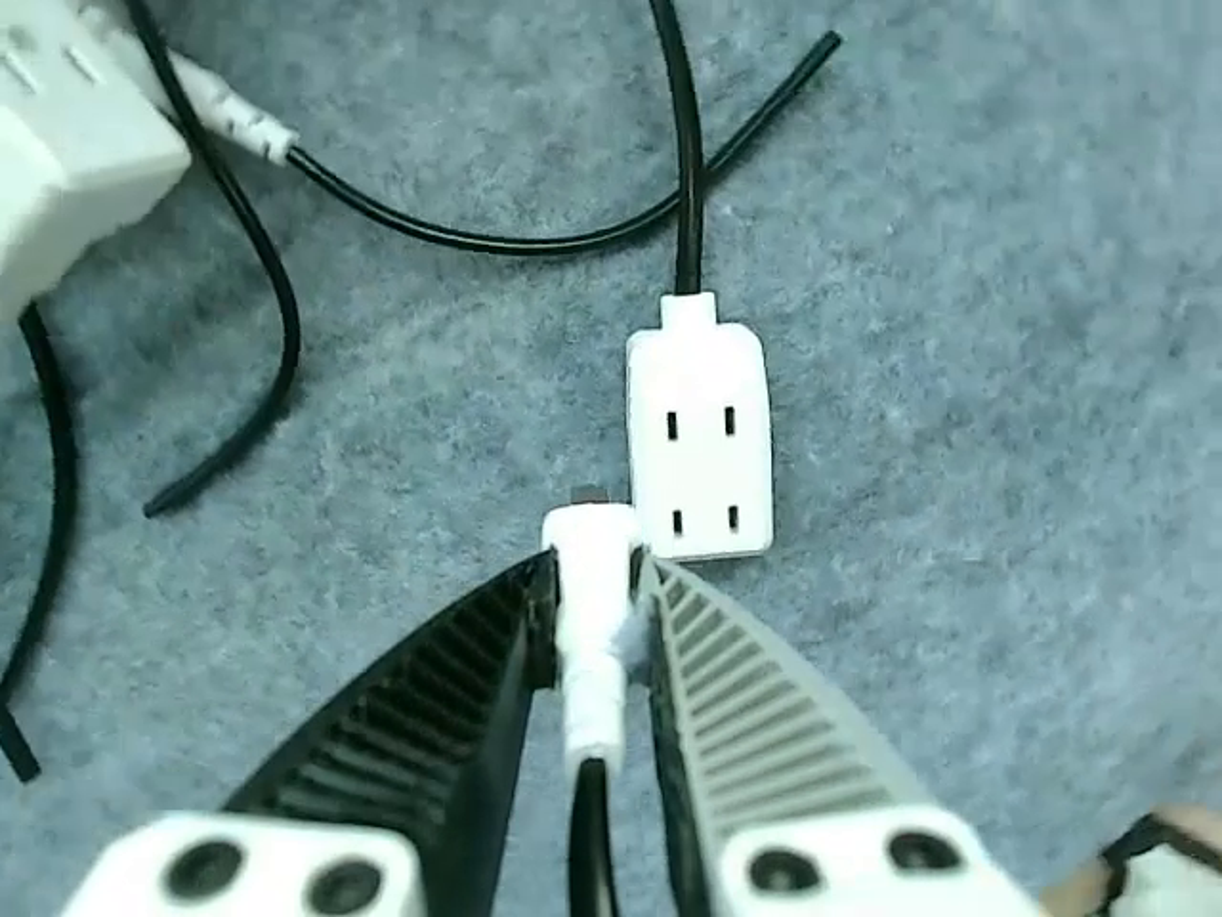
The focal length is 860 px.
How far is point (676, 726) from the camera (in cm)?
9.6
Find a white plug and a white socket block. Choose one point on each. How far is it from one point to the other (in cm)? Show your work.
White plug: pixel (590, 640), depth ≈ 12.6 cm
White socket block: pixel (701, 447), depth ≈ 18.4 cm
Gap across the image ≈ 3.6 cm
Depth gap = 18.4 - 12.6 = 5.8 cm
Straight-line distance = sqrt(gap across the image^2 + depth gap^2) = sqrt(3.6^2 + 5.8^2) = 6.8 cm
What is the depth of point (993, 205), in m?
0.19
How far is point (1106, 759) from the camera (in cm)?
22.6
